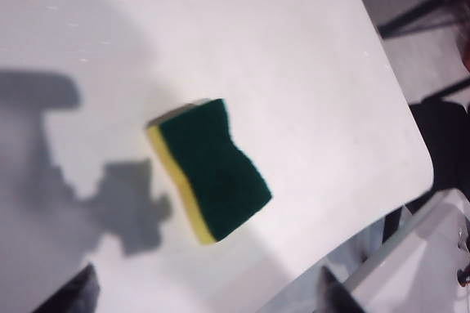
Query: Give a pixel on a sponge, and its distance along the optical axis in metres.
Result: column 209, row 169, 0.298 meters
